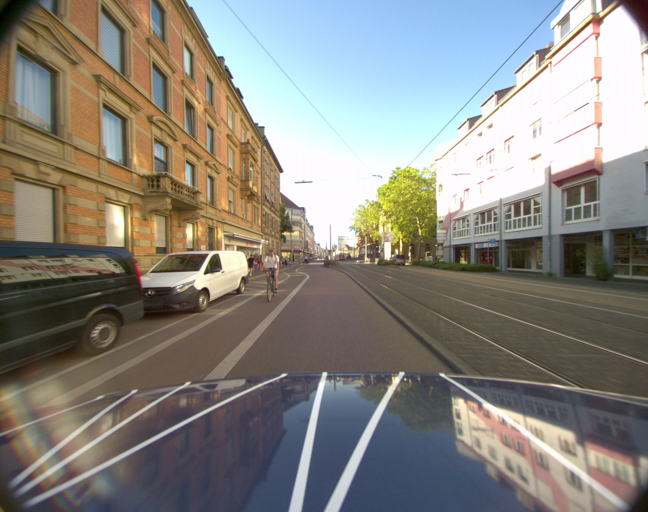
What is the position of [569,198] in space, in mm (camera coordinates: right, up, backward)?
(17957, 4423, -16706)

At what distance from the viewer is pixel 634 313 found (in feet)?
22.3

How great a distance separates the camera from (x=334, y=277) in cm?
1777

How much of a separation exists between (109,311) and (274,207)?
32.6 m

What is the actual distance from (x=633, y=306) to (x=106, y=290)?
49.0ft

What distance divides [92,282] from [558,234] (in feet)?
79.1

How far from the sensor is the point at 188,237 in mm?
14132

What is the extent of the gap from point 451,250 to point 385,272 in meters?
14.4

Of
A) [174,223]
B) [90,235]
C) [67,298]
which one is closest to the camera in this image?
[67,298]

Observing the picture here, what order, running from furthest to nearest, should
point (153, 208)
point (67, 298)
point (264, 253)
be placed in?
point (264, 253), point (153, 208), point (67, 298)

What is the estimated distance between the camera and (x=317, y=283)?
13917 millimetres

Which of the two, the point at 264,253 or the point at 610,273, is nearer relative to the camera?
the point at 610,273

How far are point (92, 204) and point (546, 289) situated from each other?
20.5 meters

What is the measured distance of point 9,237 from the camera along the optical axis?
5919mm

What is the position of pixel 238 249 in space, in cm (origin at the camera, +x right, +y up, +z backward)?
(-891, 93, -2349)

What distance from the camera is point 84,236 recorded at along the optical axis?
307 inches

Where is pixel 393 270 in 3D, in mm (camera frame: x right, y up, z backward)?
(7290, -1235, -24472)

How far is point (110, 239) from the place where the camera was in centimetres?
902

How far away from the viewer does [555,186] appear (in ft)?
54.1

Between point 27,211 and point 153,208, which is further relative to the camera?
point 153,208

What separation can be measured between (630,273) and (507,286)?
9.48m

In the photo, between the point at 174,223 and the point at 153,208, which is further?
the point at 174,223

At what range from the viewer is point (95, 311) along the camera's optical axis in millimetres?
3731
